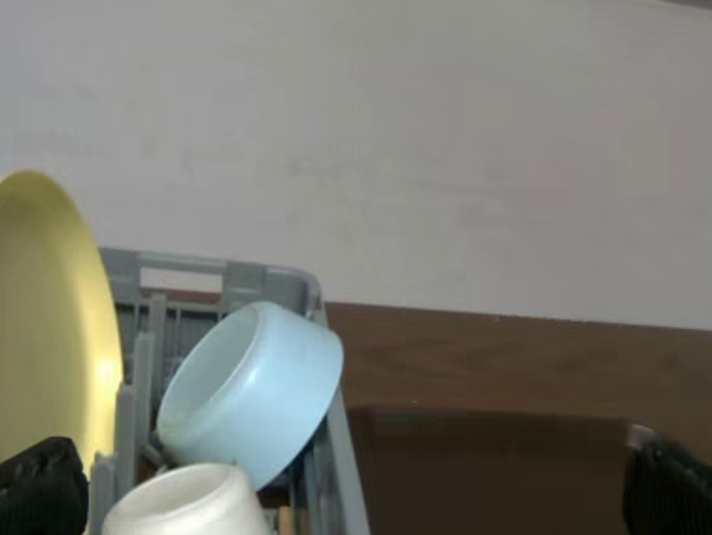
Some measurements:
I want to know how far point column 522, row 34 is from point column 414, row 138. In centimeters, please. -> Measured point to point, point column 522, row 34 and point column 414, row 138 are 14.3 cm apart.
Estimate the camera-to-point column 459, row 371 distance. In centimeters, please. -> Point column 459, row 371 appears at a camera distance of 57.7 cm.
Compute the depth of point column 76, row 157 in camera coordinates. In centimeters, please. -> Point column 76, row 157 lies at roughly 56.5 cm from the camera.
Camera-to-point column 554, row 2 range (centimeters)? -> The depth of point column 554, row 2 is 58.4 cm.
